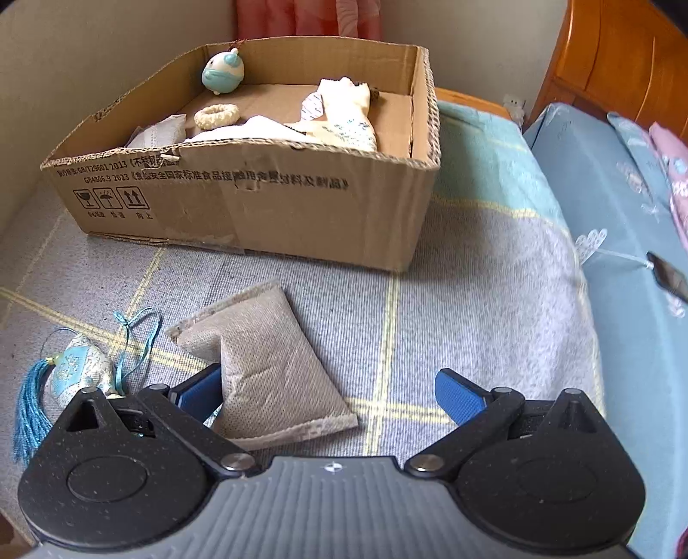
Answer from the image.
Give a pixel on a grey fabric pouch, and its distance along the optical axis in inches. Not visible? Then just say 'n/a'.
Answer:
262,366, 5.0 in
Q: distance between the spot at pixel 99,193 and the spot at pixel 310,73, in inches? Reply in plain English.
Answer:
roughly 10.1 in
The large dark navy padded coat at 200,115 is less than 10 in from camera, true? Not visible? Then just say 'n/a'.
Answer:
n/a
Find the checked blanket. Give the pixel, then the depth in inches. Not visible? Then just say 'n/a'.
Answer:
473,310, 6.8 in
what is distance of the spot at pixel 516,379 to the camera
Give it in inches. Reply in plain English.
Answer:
It's about 5.8 in away.
